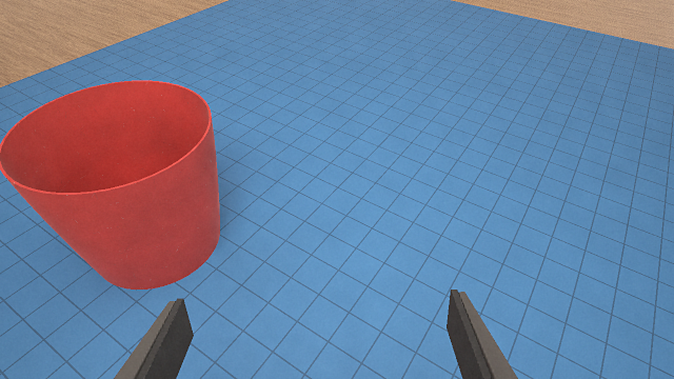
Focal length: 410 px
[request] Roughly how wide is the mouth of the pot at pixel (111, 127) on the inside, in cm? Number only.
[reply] 12.9
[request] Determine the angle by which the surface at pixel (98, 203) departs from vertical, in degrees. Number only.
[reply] 4
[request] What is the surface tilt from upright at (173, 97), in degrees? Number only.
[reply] 4
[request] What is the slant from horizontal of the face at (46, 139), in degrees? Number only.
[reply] 84
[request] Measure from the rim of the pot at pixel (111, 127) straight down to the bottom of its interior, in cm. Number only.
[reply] 11.0
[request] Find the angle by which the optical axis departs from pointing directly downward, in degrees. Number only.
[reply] 47
